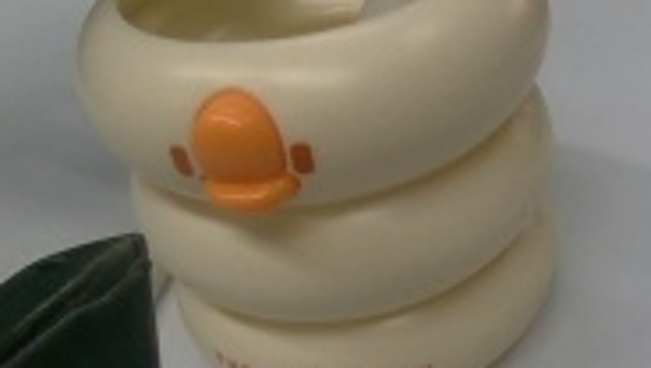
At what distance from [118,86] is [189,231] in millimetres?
33

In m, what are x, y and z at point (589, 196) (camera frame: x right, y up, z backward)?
(0.085, -0.004, -0.239)

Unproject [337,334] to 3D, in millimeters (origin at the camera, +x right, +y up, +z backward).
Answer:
(3, -33, -169)

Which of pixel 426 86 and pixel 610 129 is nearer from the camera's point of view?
pixel 426 86

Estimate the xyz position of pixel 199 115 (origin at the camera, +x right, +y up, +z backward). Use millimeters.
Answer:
(-21, 12, -138)

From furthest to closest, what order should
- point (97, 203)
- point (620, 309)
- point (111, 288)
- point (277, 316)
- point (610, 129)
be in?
point (97, 203) → point (610, 129) → point (620, 309) → point (277, 316) → point (111, 288)

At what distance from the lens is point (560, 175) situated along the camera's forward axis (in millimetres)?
251

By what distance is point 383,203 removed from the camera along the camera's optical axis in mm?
151

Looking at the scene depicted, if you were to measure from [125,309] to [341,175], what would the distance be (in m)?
0.069

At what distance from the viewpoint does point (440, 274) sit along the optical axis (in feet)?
0.523

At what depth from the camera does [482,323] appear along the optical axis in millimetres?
173

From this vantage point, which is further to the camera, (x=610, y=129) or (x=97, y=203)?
(x=97, y=203)

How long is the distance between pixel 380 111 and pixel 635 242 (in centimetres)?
12.0

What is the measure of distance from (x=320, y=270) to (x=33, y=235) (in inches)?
6.38

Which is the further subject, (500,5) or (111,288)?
(500,5)

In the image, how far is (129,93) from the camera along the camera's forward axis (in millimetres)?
149

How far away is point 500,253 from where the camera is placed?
0.563 feet

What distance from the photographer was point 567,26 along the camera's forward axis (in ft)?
1.087

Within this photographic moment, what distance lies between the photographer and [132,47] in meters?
0.151

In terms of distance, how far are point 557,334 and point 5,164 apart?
233mm

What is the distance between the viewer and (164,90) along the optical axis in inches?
5.64

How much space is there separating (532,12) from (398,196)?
0.149ft

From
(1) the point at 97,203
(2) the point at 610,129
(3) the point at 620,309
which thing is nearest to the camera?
(3) the point at 620,309
